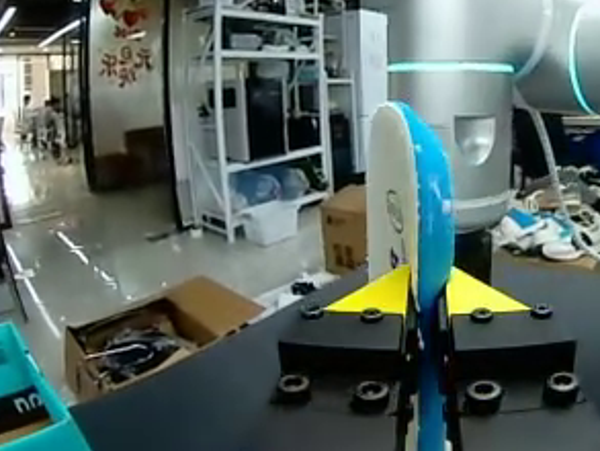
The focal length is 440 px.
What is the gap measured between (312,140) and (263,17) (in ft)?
3.964

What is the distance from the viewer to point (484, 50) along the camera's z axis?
25.4 cm

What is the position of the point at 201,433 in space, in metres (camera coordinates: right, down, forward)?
(-0.135, 0.258, 0.483)

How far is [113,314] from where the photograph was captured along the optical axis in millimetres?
1594

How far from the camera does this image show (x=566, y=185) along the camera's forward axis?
4.781 feet

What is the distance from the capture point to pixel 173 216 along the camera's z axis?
380.6 cm

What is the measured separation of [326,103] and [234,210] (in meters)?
1.334

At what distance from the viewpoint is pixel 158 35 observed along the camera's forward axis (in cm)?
317.6

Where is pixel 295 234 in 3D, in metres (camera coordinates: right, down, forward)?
(-0.034, 0.073, 3.424)

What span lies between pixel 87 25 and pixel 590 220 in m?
3.404

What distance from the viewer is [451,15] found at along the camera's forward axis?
0.819 feet

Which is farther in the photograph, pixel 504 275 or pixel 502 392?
pixel 504 275

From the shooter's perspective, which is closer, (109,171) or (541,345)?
(541,345)

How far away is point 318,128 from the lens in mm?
3938

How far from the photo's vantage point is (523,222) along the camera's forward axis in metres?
1.496

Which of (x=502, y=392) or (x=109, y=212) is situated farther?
(x=109, y=212)

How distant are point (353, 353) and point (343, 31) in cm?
445.6

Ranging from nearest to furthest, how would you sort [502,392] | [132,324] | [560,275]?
1. [502,392]
2. [560,275]
3. [132,324]

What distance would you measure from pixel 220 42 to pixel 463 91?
3000 millimetres

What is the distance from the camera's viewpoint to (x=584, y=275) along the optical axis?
70.7 cm

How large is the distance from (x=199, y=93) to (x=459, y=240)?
343.7 cm

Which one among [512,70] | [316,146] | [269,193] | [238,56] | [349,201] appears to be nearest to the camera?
[512,70]

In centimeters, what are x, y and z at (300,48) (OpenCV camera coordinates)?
(-4.4, -156.2, 366.1)
